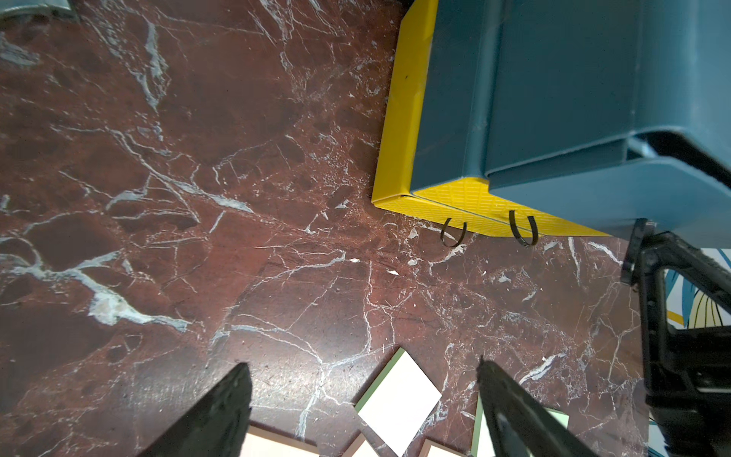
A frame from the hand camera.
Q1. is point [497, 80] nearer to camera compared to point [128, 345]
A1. Yes

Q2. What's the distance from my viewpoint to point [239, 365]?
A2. Somewhere near 9.1 centimeters.

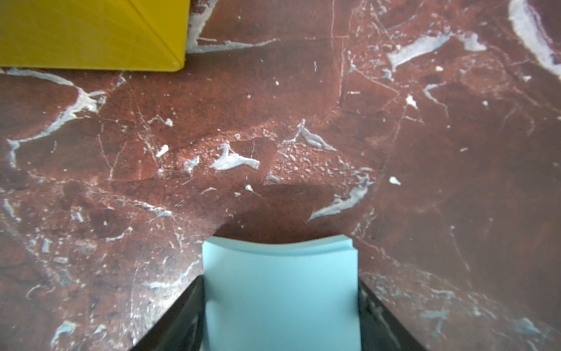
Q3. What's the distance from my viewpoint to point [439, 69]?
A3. Somewhere near 10.4 centimeters.

